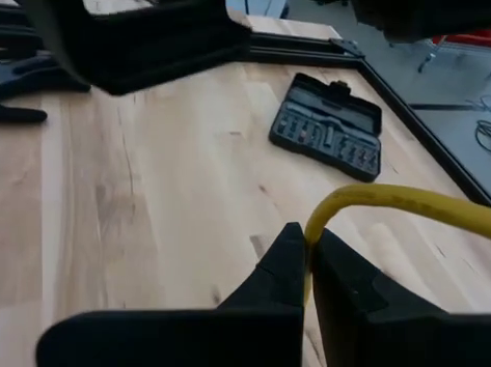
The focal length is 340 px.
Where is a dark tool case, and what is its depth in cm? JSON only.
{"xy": [327, 123], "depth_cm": 48.0}
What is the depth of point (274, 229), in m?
0.357
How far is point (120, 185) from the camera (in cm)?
33.5
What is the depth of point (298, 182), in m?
0.414
